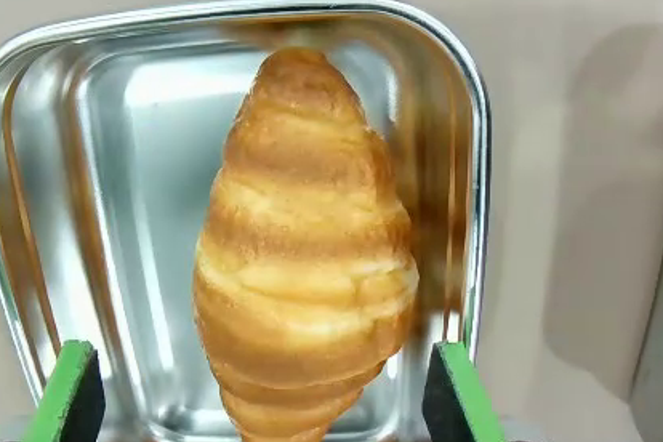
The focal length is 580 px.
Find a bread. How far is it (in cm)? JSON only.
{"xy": [300, 245], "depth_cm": 15.1}
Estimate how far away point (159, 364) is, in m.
0.21
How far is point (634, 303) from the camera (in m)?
0.20
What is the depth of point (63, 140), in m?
0.17
